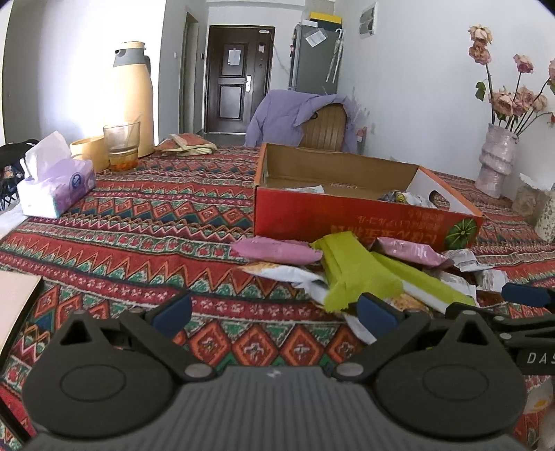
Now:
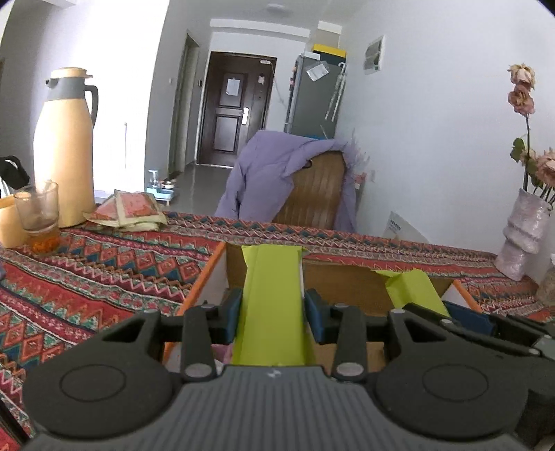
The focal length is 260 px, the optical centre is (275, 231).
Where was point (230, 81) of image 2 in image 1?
[230, 51]
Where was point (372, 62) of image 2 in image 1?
[366, 28]
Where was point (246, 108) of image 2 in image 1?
[249, 76]
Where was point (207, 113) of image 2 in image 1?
[211, 83]
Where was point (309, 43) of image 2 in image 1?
[305, 11]
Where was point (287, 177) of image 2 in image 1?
[297, 126]
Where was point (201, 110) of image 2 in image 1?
[205, 81]
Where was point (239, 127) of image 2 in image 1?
[243, 94]
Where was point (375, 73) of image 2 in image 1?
[370, 37]
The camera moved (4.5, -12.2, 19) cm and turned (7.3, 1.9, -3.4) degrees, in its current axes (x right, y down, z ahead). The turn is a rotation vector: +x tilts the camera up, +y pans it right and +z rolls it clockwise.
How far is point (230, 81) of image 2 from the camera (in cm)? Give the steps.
Match in image 1: (230, 51)
Lens distortion: too large to triangulate
Estimated depth ~ 389.3 cm
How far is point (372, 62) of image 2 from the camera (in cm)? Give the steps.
Match in image 1: (366, 28)
Lens distortion: too large to triangulate
Estimated depth ~ 174.2 cm
